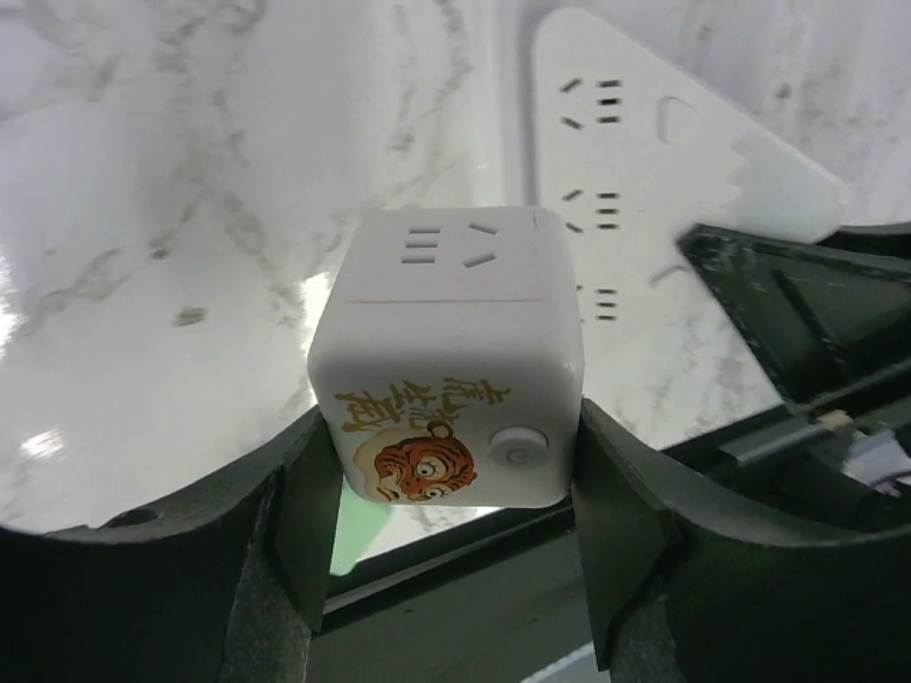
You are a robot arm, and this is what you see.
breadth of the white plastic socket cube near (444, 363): 5 centimeters
